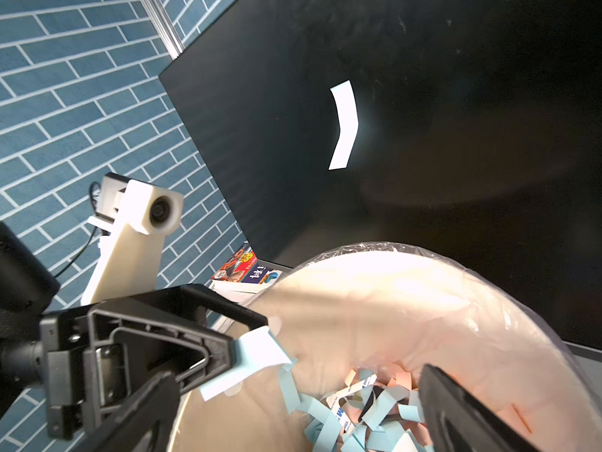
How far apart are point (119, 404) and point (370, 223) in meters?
0.27

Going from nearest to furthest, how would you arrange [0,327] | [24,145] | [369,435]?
[0,327] → [369,435] → [24,145]

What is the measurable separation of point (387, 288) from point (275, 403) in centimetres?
18.4

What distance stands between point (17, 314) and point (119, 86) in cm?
66.4

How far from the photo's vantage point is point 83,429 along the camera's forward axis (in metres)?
0.06

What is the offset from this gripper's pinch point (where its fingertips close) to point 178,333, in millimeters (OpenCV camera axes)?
(-64, 2, 41)

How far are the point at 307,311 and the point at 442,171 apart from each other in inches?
7.78

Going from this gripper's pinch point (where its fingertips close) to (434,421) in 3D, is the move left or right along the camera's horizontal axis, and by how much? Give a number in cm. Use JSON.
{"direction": "right", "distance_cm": 4.5}

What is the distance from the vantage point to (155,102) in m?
0.71

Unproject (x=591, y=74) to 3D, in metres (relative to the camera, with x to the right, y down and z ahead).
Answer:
(0.163, -0.080, 0.152)

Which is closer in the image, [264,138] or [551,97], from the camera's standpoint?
[551,97]

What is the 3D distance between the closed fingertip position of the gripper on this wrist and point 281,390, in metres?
0.25

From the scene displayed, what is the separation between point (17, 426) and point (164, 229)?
706 millimetres

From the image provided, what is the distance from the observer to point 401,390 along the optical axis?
321 mm

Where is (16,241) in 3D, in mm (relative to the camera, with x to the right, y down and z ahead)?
(-210, 10, 177)

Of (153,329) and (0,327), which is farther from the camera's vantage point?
(0,327)

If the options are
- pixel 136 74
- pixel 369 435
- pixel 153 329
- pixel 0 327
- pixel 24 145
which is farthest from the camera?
pixel 136 74

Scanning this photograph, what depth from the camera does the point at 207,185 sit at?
82.8cm

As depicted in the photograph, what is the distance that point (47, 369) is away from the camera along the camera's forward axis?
132mm

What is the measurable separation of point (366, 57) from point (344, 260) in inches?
7.00

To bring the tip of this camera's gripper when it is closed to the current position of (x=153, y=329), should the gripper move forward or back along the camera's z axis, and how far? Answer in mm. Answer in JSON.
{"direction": "forward", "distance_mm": 43}

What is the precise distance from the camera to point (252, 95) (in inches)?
11.76

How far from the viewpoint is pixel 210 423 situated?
226 mm

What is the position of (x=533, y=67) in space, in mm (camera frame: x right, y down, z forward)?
(141, -90, 163)

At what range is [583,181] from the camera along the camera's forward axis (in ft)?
0.59

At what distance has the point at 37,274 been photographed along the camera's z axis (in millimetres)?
185

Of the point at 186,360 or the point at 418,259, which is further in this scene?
the point at 418,259
